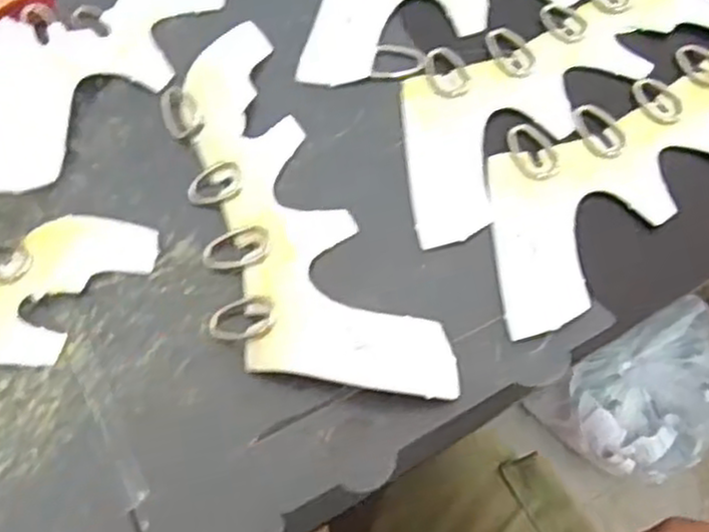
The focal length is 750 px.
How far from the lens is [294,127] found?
1.254 ft

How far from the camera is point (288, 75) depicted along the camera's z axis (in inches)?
15.58

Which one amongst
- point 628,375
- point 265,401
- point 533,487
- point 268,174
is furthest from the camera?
point 628,375

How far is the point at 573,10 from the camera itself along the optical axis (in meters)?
0.411

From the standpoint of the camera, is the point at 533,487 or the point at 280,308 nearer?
the point at 280,308

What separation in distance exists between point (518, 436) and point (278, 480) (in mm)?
761

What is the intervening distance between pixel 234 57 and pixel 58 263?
0.448ft

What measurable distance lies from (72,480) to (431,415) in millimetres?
156

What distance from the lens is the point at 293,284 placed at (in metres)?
0.345

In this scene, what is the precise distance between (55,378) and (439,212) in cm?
19.3

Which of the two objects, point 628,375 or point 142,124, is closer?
point 142,124

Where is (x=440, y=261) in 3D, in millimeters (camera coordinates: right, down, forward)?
(41, -2, 359)

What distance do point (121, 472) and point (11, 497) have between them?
0.047m

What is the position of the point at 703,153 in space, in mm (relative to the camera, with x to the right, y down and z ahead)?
(175, -57, 377)

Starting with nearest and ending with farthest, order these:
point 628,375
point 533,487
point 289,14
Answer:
1. point 289,14
2. point 533,487
3. point 628,375

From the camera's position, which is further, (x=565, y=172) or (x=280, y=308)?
(x=565, y=172)

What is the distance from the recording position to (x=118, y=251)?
354mm

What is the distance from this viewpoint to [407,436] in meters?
0.319

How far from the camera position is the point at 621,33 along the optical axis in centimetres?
40.7

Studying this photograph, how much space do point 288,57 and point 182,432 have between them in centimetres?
20.1

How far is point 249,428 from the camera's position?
32.9 cm

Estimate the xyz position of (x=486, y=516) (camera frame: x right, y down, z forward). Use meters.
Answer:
(0.084, 0.159, 0.479)

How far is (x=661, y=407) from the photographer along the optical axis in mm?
958
